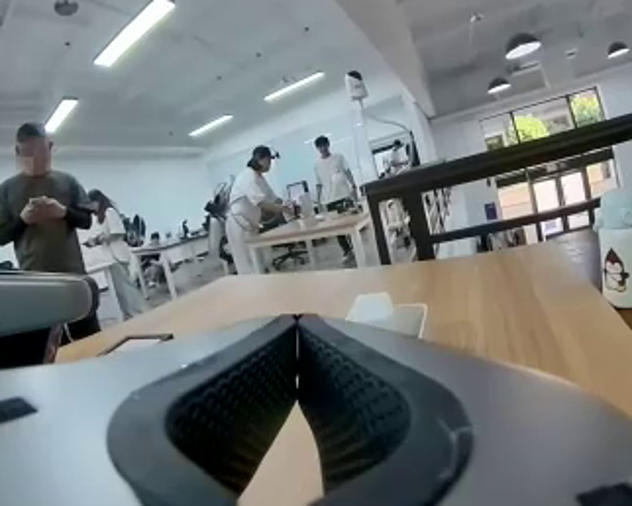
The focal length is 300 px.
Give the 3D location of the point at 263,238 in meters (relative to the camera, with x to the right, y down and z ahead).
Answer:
(-0.420, -0.112, 2.391)

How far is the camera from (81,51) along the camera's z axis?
2.71 m

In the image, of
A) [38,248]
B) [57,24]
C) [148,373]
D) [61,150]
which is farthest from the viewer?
[61,150]

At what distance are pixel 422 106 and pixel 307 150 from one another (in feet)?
7.88

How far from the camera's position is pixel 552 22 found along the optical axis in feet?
12.10

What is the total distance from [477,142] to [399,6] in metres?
3.18

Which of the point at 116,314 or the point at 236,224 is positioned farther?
the point at 116,314

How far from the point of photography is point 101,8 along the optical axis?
2.12 meters

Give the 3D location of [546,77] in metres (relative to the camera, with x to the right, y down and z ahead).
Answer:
(4.803, -3.229, 4.471)

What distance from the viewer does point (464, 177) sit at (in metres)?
0.88

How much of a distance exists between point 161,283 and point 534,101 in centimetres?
787.4

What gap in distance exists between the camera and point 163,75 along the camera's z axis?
404.1cm

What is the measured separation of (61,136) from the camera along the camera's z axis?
405.2 centimetres

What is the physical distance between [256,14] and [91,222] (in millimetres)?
3592

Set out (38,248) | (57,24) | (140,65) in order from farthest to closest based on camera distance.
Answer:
1. (140,65)
2. (57,24)
3. (38,248)

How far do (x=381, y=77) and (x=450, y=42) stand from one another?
1.63 metres

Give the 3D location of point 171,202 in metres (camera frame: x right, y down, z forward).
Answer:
(-3.001, -0.944, 5.699)

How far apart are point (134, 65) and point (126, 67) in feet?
0.44

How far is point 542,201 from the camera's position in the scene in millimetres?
5301

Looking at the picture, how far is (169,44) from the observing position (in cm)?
324.8

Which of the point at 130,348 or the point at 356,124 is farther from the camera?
the point at 356,124

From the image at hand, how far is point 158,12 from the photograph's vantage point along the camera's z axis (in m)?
1.72

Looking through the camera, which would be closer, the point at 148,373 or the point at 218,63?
the point at 148,373
